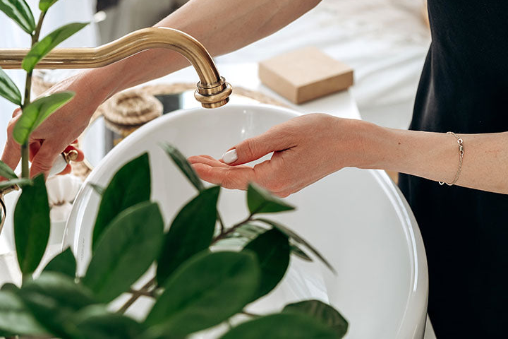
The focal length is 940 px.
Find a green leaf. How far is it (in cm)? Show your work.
Pixel: (204, 292)
Edge pixels: (149, 329), (257, 261)
Size in pixels = sqrt((257 - 149)^2 + (329 - 261)^2) = 128 px
Actual size: about 7.6 cm
Distance from the camera = focal length * actual size / size in pixels = 940 * 7.6 / 128 = 55.8 cm
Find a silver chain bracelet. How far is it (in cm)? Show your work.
Pixel: (460, 159)
Edge pixels: (451, 185), (460, 138)
Size in pixels = sqrt((460 - 451)^2 + (185 - 138)^2) = 48 px
Actual size: about 5.5 cm
Distance from the camera = focal length * actual size / size in pixels = 940 * 5.5 / 48 = 107.7 cm
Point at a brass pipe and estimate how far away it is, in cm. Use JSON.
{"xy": [128, 48], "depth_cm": 81.0}
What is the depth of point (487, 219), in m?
1.262
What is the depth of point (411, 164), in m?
1.080
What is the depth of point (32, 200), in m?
0.670
